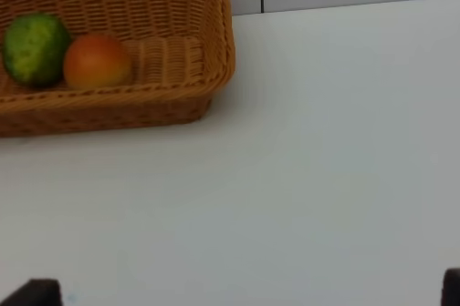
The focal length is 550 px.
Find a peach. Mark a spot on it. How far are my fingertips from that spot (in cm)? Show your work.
Where the fingertips would meet: pixel (253, 302), depth ≈ 12.0 cm
Peach: pixel (97, 61), depth ≈ 50.2 cm
Ahead = object depth − fingertip depth = 50.2 − 12.0 = 38.2 cm
Right of the fingertips ≈ -12.7 cm
Down from the fingertips ≈ -12.2 cm
Straight-line distance = √(ahead² + right² + down²) = √(38.2² + (-12.7)² + (-12.2)²) = 42.1 cm
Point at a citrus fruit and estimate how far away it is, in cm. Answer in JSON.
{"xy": [36, 48], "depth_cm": 50.6}
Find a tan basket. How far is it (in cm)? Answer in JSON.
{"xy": [170, 104], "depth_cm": 48.7}
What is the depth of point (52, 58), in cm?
51.5
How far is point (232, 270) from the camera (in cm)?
41.0
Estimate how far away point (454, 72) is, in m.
0.536
